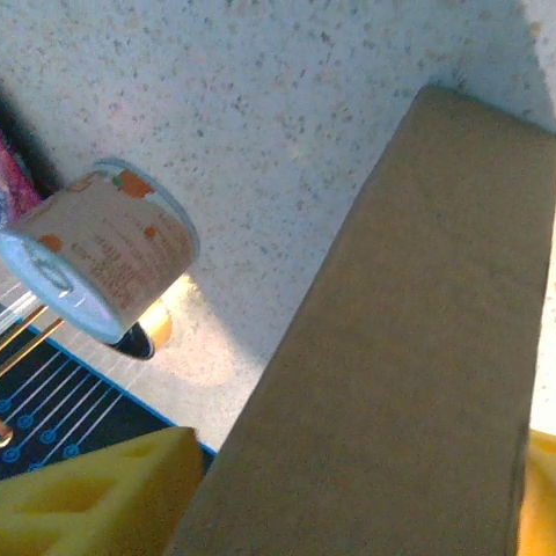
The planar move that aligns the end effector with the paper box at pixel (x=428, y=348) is 1.3 centimeters to the right and 3.0 centimeters up.
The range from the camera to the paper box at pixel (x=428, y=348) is 7.4 centimeters.
